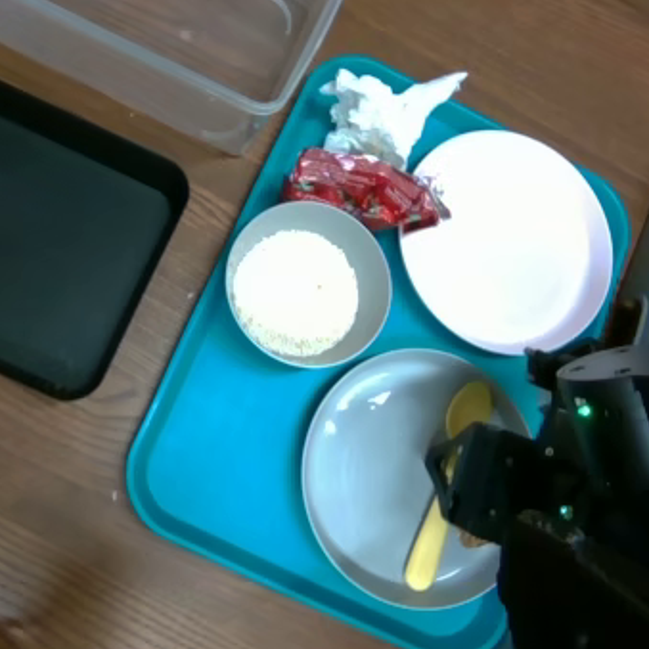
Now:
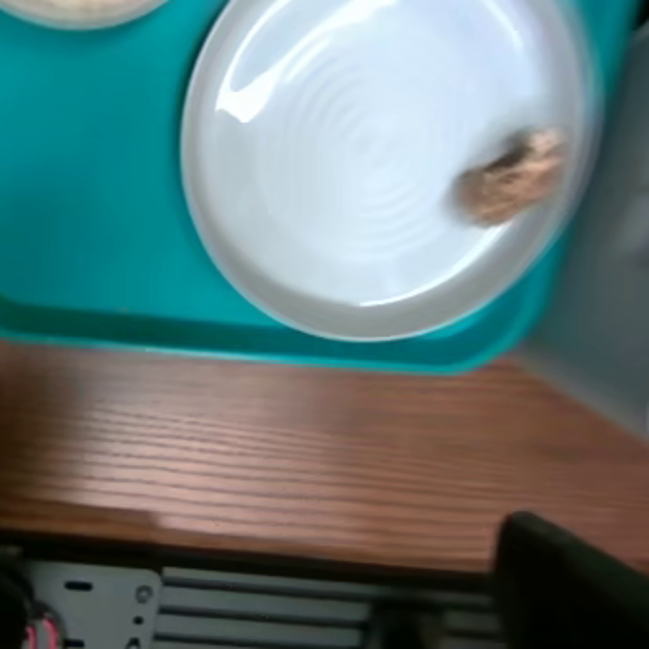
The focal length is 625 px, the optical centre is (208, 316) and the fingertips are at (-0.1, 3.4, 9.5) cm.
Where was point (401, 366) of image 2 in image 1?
[405, 644]
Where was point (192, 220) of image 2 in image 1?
[302, 491]
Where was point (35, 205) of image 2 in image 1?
[203, 451]
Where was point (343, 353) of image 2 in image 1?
[370, 619]
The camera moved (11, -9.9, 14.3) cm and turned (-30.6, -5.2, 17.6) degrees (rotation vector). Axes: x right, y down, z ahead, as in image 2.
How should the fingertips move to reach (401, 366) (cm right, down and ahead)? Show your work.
Match in image 1: (405, 644)
Lens distortion: small
Without the rotation = (405, 644) rotated by (30.6, 5.2, -17.6) degrees = (484, 217)
Parallax in y = 217 − 366 = -149 px
Pixels from centre = 217 − 316 = -99 px
Depth = (focal length × move down − pixels from centre × move ahead) ÷ parallax = (625 × (-9.9) − (-99) × 14.3) ÷ (-149) = (-6187.5 − (-1415.7)) ÷ (-149) = -4771.8 ÷ (-149) = 32.0 cm
Right of the camera = (x − centre x) × depth ÷ focal length = (401 − 208) × 32.0 ÷ 625 = 9.9 cm
Down from the camera = (y − centre y) × depth ÷ focal length = (366 − 316) × 32.0 ÷ 625 = 2.6 cm
From the fingertips = (right, down, depth) − fingertips = (9.9, 2.6, 32.0) − (-0.1, 3.4, 9.5) = (10.0, -0.8, 22.5) cm
Would closing now pinch that exact spot? no
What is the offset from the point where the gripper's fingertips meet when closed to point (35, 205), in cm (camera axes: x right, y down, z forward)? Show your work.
Match in image 1: (203, 451)
Lens distortion: small
Without the rotation = (203, 451) rotated by (30.6, 5.2, -17.6) degrees = (250, 99)
Parallax in x = 250 − 35 = 215 px
Pixels from centre = 250 − 208 = 42 px
Depth = (focal length × move right − pixels from centre × move ahead) ÷ parallax = (625 × 11 − 42 × 14.3) ÷ 215 = (6875 − 600.6) ÷ 215 = 6274.4 ÷ 215 = 29.2 cm
Right of the camera = (x − centre x) × depth ÷ focal length = (35 − 208) × 29.2 ÷ 625 = -8.1 cm
Down from the camera = (y − centre y) × depth ÷ focal length = (205 − 316) × 29.2 ÷ 625 = -5.2 cm
From the fingertips = (right, down, depth) − fingertips = (-8.1, -5.2, 29.2) − (-0.1, 3.4, 9.5) = (-8.0, -8.6, 19.7) cm
Would closing now pinch that exact spot? no
